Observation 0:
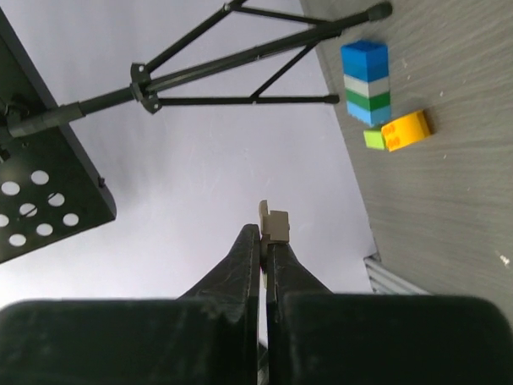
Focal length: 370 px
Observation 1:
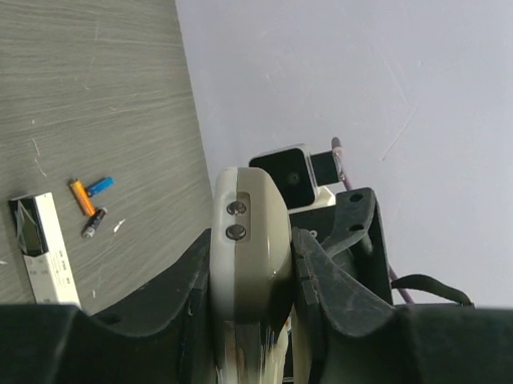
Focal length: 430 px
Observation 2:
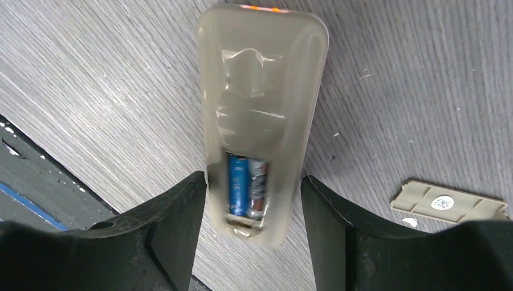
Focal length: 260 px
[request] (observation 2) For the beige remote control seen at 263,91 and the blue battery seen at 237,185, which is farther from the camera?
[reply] The blue battery is the farther one.
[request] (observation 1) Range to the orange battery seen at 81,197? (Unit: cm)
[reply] It's roughly 46.6 centimetres from the lens.
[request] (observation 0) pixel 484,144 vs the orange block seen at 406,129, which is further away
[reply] The orange block seen at 406,129 is more distant.
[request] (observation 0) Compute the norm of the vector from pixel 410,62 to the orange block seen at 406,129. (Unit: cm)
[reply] Somewhere around 7.6 centimetres.
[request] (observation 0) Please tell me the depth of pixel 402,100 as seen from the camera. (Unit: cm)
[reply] Close to 45.2 centimetres.
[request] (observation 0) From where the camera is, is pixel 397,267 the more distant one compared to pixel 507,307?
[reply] yes
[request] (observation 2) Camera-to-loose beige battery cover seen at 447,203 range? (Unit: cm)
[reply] Somewhere near 14.7 centimetres.
